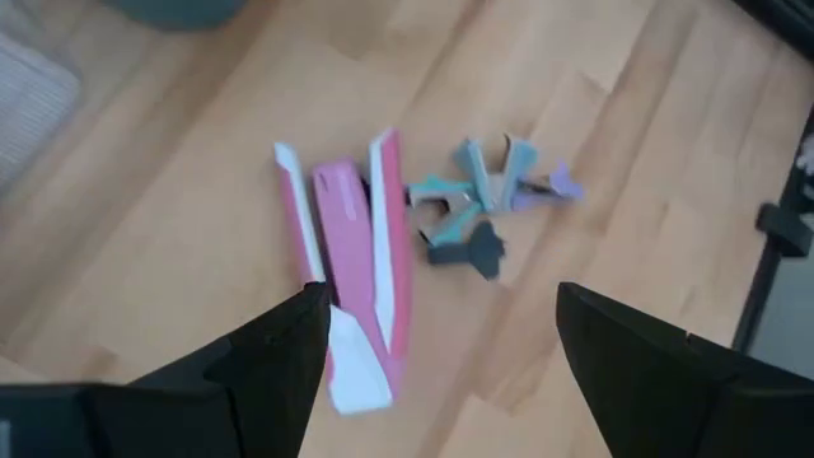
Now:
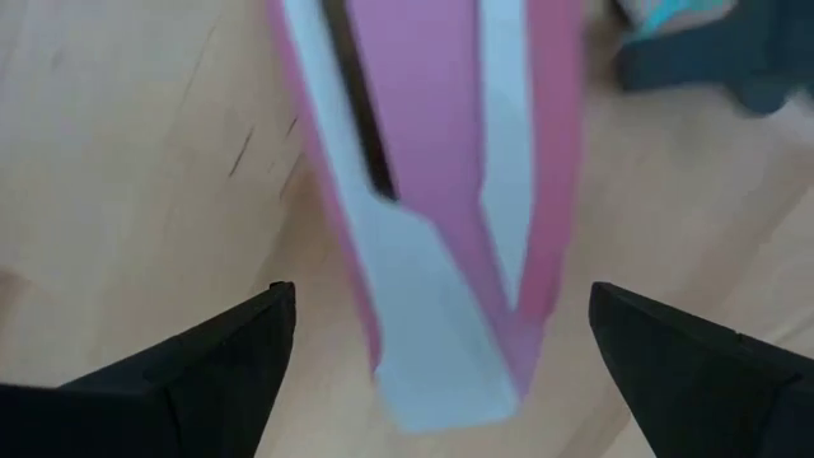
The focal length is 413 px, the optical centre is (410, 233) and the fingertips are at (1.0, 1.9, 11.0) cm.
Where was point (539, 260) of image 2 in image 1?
[398, 332]
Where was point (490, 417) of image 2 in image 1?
[381, 405]
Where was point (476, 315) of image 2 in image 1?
[374, 357]
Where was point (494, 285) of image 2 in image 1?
[381, 344]
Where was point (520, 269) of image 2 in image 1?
[390, 336]
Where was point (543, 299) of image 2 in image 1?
[401, 349]
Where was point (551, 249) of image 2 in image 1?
[402, 330]
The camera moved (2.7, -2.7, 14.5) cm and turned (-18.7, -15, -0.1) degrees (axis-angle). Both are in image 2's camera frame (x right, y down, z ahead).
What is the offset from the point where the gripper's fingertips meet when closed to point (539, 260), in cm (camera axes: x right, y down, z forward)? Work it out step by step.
Same point in image 1: (398, 332)
Lens distortion: small
With the camera's turn undone = (398, 332) rotated by (18.7, 15, 0.1) degrees = (508, 195)
Parallax in y = 195 - 260 = -65 px
Pixels from centre = 195 - 233 = -38 px
Depth = (focal length * move down - pixels from centre * move ahead) / parallax = (413 * (-2.7) - (-38) * 14.5) / (-65) = (-1115.1 - (-551)) / (-65) = -564.1 / (-65) = 8.7 cm
Right of the camera = (x - centre x) * depth / focal length = (539 - 410) * 8.7 / 413 = 2.7 cm
Down from the camera = (y - centre y) * depth / focal length = (260 - 233) * 8.7 / 413 = 0.6 cm
Offset = (right, down, depth) - fingertips = (2.7, 0.6, 8.7) - (1.0, 1.9, 11.0) = (1.7, -1.3, -2.3) cm
Between the fingers? no
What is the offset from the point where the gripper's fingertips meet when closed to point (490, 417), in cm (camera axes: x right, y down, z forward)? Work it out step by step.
Same point in image 1: (381, 405)
Lens distortion: small
With the camera's turn undone = (381, 405) rotated by (18.7, 15, 0.1) degrees = (489, 262)
Parallax in y = 262 - 417 = -155 px
Pixels from centre = 262 - 233 = 29 px
Depth = (focal length * move down - pixels from centre * move ahead) / parallax = (413 * (-2.7) - 29 * 14.5) / (-155) = (-1115.1 - 420.5) / (-155) = -1535.6 / (-155) = 9.9 cm
Right of the camera = (x - centre x) * depth / focal length = (490 - 410) * 9.9 / 413 = 1.9 cm
Down from the camera = (y - centre y) * depth / focal length = (417 - 233) * 9.9 / 413 = 4.4 cm
Offset = (right, down, depth) - fingertips = (1.9, 4.4, 9.9) - (1.0, 1.9, 11.0) = (0.9, 2.5, -1.1) cm
Between the fingers? no
